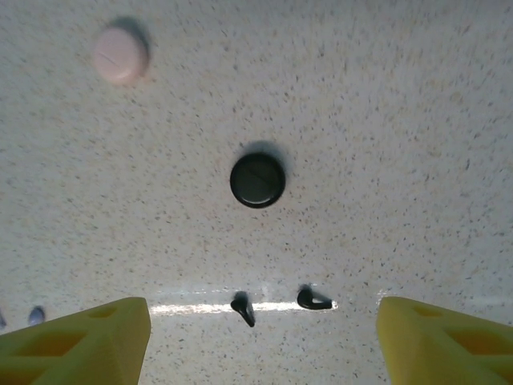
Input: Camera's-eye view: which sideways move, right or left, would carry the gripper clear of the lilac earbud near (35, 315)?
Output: right
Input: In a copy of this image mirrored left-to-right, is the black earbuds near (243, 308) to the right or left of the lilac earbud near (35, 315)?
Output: left
